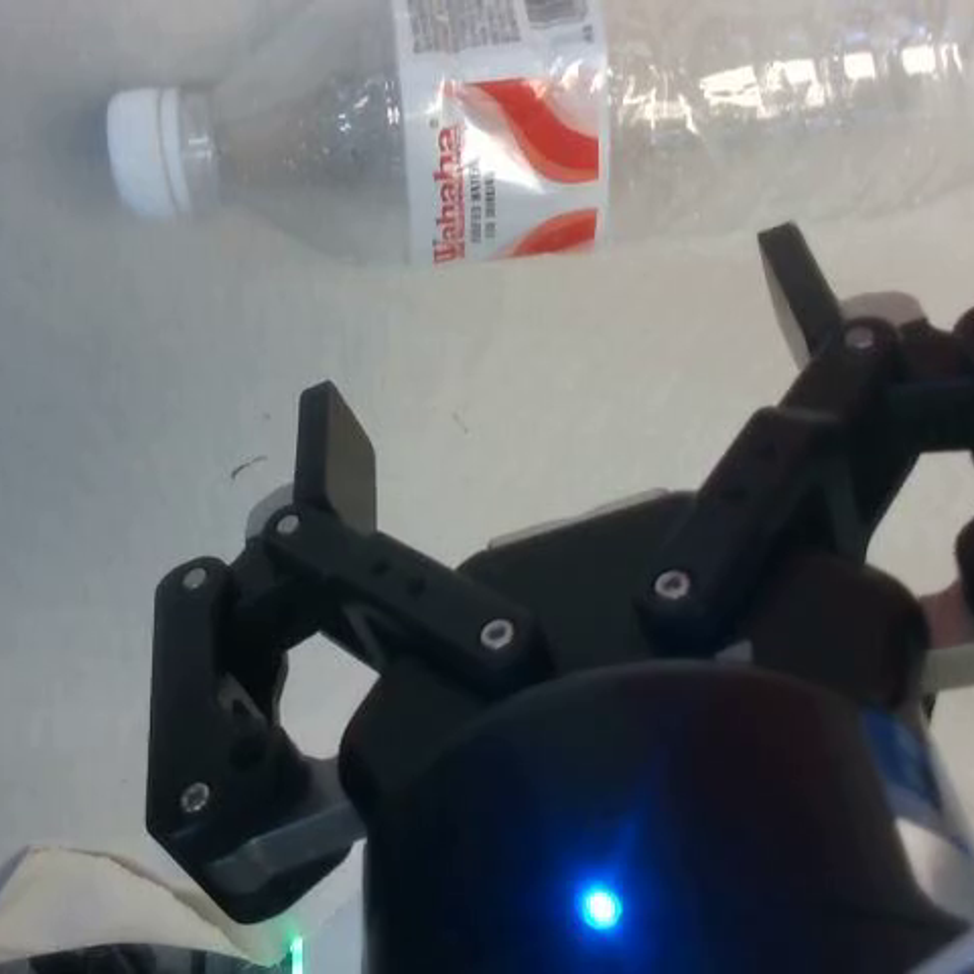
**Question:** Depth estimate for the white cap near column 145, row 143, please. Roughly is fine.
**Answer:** Depth: 305 millimeters.

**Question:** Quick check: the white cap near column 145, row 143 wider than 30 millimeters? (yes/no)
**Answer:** no

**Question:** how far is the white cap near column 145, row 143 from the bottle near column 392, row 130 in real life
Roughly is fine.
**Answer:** Close to 63 millimeters.

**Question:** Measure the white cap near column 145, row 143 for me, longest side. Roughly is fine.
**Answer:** It's about 31 millimeters long.

